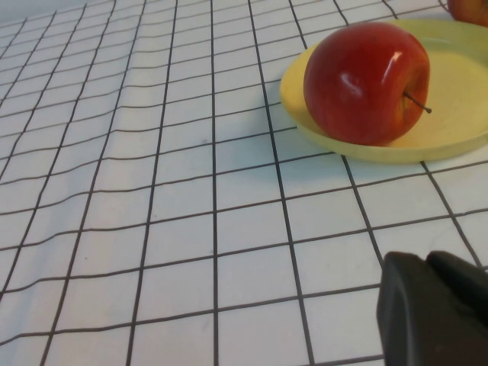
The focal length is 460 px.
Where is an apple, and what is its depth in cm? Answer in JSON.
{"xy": [368, 72], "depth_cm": 28.5}
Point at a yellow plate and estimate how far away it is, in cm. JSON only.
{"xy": [454, 130], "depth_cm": 32.8}
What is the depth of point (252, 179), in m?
0.338
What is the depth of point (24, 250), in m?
0.333
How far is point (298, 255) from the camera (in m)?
0.279
